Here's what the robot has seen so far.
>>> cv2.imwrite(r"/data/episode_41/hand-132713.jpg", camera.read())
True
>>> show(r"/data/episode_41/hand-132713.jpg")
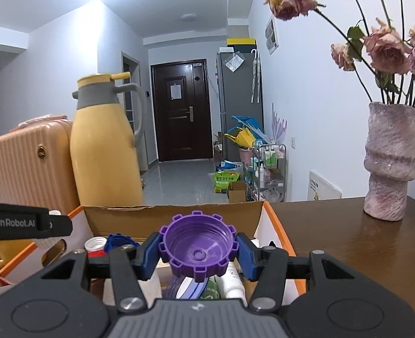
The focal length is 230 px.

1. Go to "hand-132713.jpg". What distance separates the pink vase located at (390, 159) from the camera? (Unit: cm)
33.1
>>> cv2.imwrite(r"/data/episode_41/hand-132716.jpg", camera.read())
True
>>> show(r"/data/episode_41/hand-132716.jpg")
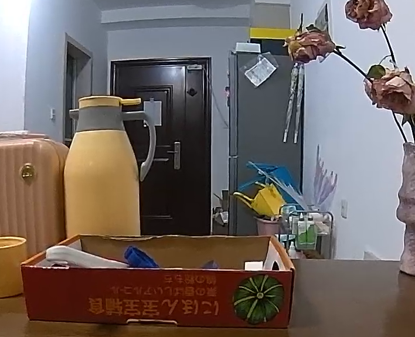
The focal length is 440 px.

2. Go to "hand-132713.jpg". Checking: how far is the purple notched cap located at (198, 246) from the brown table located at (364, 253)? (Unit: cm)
30.7
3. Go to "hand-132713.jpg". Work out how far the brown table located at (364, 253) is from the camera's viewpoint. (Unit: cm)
27.9
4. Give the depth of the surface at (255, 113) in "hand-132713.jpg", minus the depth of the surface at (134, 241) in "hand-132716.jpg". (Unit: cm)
213.9
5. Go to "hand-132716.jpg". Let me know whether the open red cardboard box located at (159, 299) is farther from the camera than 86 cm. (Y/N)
N
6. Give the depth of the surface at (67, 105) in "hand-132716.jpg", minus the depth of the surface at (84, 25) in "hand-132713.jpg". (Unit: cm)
183.4
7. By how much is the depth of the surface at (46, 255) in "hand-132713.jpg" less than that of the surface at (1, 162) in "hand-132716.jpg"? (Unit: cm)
48.0
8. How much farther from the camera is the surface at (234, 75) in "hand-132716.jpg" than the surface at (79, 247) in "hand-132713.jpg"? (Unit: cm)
300.8
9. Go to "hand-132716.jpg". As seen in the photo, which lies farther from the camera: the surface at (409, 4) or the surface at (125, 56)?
surface at (125, 56)
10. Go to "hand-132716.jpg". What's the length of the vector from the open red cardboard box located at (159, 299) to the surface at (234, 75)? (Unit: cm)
299.9
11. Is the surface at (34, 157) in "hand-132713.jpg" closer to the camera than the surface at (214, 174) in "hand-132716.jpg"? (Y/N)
Y
